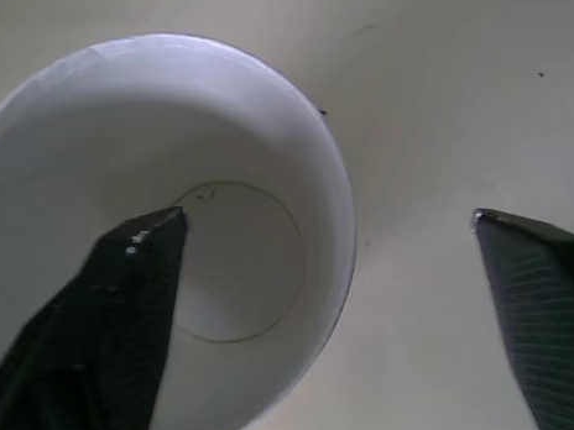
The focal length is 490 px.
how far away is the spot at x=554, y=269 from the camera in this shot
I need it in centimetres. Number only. 7.3
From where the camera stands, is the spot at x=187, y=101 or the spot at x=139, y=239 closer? spot at x=139, y=239
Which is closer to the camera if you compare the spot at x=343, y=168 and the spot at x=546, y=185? spot at x=343, y=168
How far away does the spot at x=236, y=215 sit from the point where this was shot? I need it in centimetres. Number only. 16.8
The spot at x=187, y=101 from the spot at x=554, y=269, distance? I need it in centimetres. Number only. 8.0
